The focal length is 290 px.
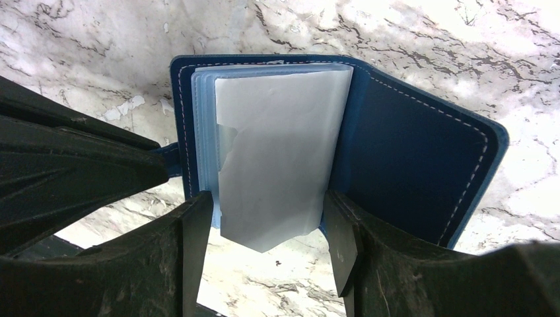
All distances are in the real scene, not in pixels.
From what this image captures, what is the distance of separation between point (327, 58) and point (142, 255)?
0.109 m

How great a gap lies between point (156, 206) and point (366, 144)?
16.3cm

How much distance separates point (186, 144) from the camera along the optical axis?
0.126m

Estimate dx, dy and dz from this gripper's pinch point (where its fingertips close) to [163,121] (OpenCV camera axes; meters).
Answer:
(-0.067, -0.043, 0.029)

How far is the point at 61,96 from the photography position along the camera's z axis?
18.8 centimetres

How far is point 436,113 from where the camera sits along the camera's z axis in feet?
0.328

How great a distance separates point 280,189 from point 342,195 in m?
0.030

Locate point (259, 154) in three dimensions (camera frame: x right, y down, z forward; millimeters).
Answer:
(-10, -3, 129)

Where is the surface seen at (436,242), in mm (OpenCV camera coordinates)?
(58, 31, 107)

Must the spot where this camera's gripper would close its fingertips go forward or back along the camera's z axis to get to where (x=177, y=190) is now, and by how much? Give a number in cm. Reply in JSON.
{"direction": "forward", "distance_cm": 5.3}

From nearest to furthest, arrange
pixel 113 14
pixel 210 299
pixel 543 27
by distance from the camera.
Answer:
pixel 543 27 → pixel 113 14 → pixel 210 299

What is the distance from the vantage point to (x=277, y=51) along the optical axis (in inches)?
5.62

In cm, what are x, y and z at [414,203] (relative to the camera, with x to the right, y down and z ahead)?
(5.2, 1.7, 11.2)

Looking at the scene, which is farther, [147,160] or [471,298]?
[147,160]

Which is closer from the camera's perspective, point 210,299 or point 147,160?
point 147,160

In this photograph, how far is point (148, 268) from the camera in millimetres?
75

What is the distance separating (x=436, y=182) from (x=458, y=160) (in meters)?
0.012

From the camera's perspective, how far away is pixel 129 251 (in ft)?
0.237

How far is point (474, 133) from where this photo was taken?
91mm

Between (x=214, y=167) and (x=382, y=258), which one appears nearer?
(x=382, y=258)

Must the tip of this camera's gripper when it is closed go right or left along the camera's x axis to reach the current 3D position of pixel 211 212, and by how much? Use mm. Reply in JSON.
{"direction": "left", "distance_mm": 28}

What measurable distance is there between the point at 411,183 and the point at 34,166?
0.132 m

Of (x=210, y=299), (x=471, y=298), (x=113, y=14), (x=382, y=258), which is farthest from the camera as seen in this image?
(x=210, y=299)

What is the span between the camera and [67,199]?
106 millimetres

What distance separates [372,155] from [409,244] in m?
0.054

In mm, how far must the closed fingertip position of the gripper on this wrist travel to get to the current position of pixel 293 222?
22

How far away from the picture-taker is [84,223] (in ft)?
0.808
